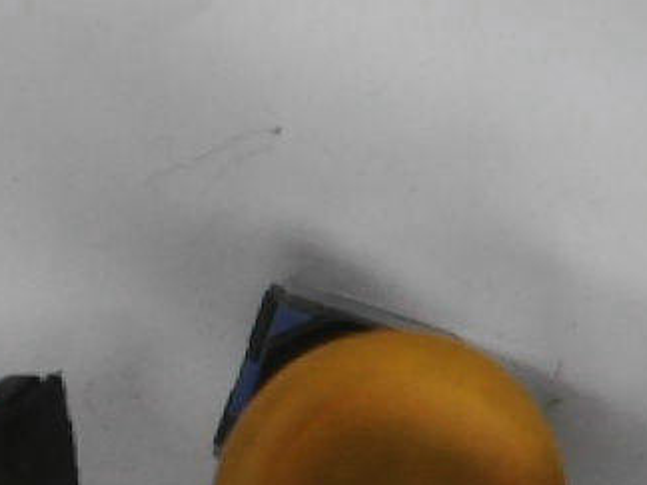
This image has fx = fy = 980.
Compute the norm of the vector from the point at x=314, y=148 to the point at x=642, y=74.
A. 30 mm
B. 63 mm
B. 63 mm
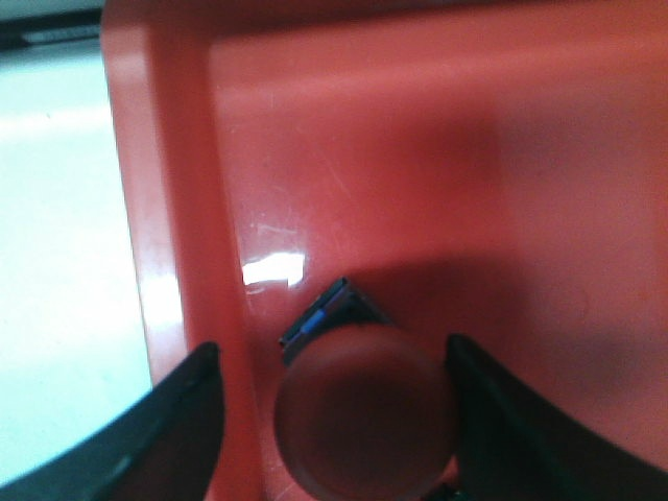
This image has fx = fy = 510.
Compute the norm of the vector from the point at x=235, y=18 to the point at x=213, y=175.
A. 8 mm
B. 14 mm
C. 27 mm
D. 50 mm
D. 50 mm
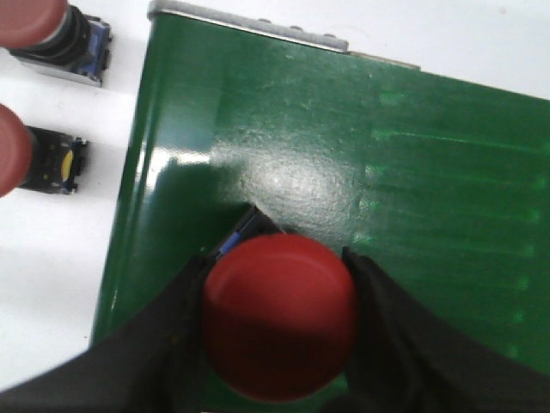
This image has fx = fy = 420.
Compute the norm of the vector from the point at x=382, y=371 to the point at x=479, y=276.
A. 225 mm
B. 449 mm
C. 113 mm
C. 113 mm
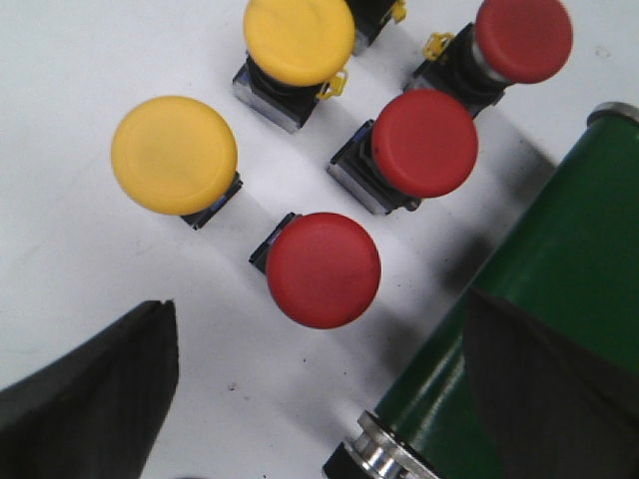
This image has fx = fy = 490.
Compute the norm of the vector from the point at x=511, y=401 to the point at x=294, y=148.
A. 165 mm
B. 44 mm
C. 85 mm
A. 165 mm
